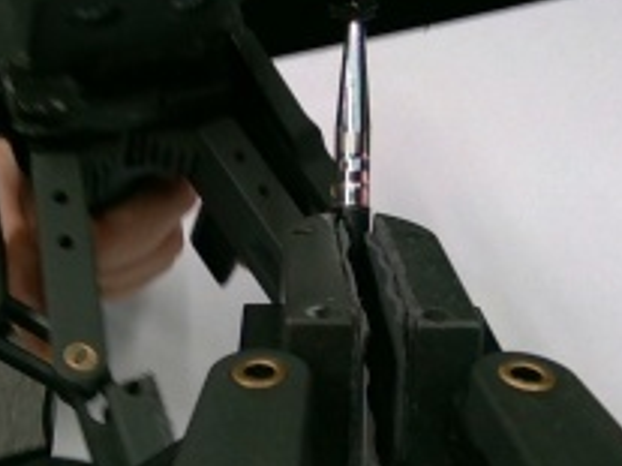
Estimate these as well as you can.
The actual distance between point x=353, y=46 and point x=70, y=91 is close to 2.9 inches.
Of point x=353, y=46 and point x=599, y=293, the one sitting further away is point x=599, y=293.
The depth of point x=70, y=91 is 5.8 inches.
